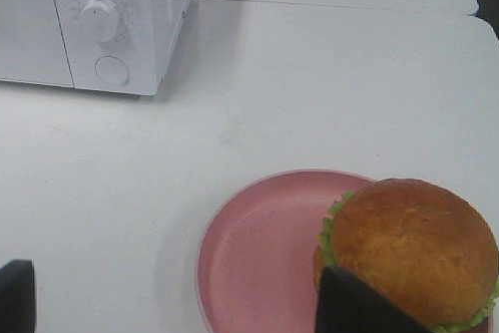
The side-to-side move that centers the gripper on the round burger @ x=413, y=246 is 141 millimeters right.
Moving straight along its axis, the tool tip reaches the level of the round burger @ x=413, y=246 after 159 millimeters.
